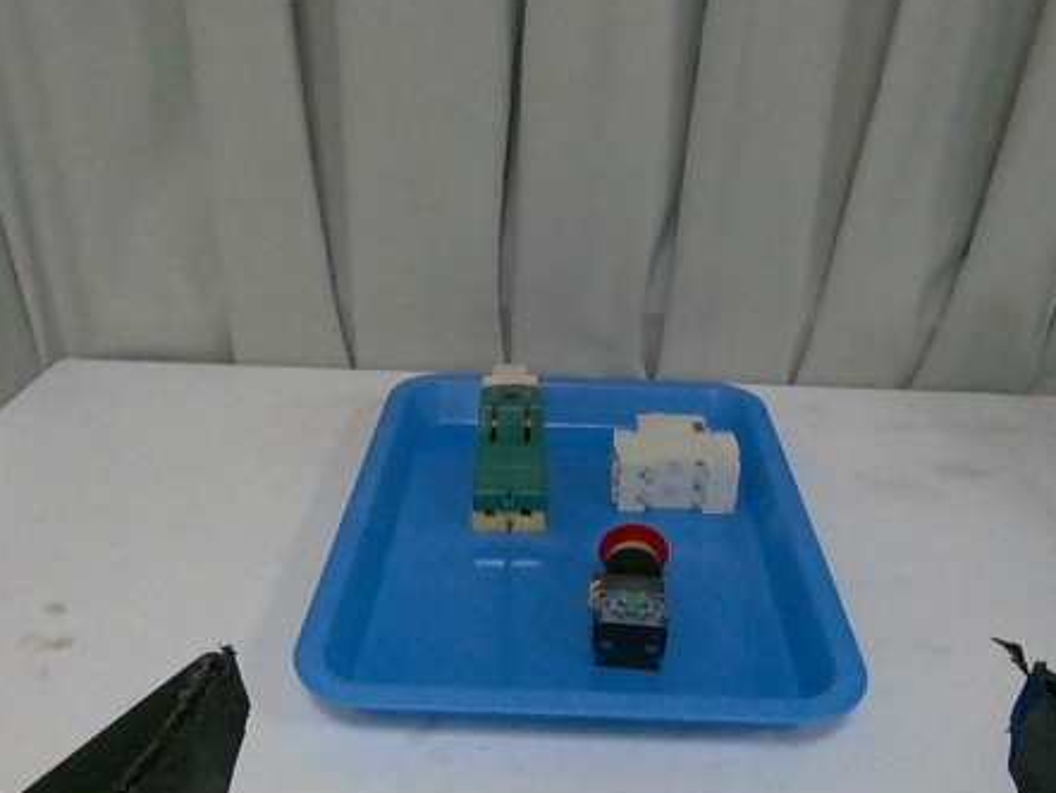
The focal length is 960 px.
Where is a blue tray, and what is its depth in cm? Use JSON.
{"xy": [438, 615], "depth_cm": 50.4}
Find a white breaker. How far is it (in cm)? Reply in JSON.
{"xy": [677, 464], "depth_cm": 57.6}
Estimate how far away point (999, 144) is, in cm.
63.3
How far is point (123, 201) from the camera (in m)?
0.677
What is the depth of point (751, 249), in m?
0.668
